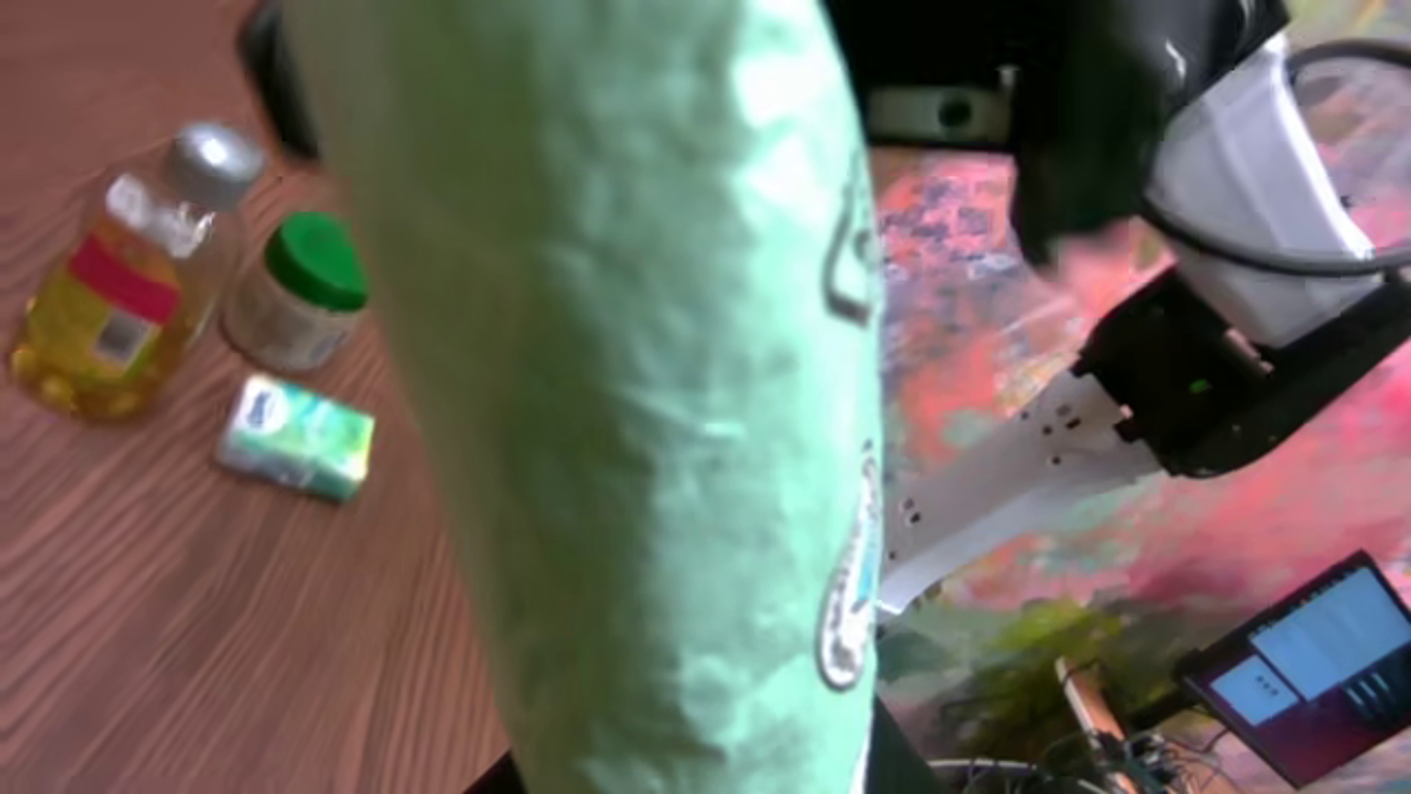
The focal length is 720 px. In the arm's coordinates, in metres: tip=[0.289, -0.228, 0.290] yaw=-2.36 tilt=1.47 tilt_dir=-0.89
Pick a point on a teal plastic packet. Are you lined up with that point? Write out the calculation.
Teal plastic packet: pixel (596, 153)
Where the gripper would land, going straight down: below the image
Gap right in the image ≈ -0.052 m
Gap up in the image ≈ -0.008 m, ignoring height (the point only appears above the landing spot because of the viewpoint)
Image right, in the arm's axes = (cos(yaw), sin(yaw)) = (cos(-2.36), sin(-2.36)) = (-0.710, -0.704)
Image up, in the arm's axes = (-sin(yaw), cos(yaw)) = (0.704, -0.710)
Move = gap right · image right + gap up · image up = -0.052 · (-0.710, -0.704) + (-0.008) · (0.704, -0.710) = (0.031, 0.042) m
Goal = tip + move = (0.289, -0.228) + (0.031, 0.042) = (0.320, -0.186) m
Length of the move = √(0.031² + 0.042²) = 0.052 m
Lined up (within 0.02 m)? 0.052 ≥ 0.02, so no
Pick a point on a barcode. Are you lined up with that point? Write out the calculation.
Barcode: pixel (124, 331)
Where the gripper would land, going straight down: below the image
Gap right in the image ≈ -0.140 m
Gap up in the image ≈ 0.224 m
Image right, in the arm's axes = (cos(yaw), sin(yaw)) = (cos(-2.36), sin(-2.36)) = (-0.710, -0.704)
Image up, in the arm's axes = (-sin(yaw), cos(yaw)) = (0.704, -0.710)
Move = gap right · image right + gap up · image up = -0.140 · (-0.710, -0.704) + 0.224 · (0.704, -0.710) = (0.257, -0.060) m
Goal = tip + move = (0.289, -0.228) + (0.257, -0.060) = (0.546, -0.288) m
Length of the move = √(0.257² + (-0.060)²) = 0.264 m
Lined up (within 0.02 m)? 0.264 ≥ 0.02, so no
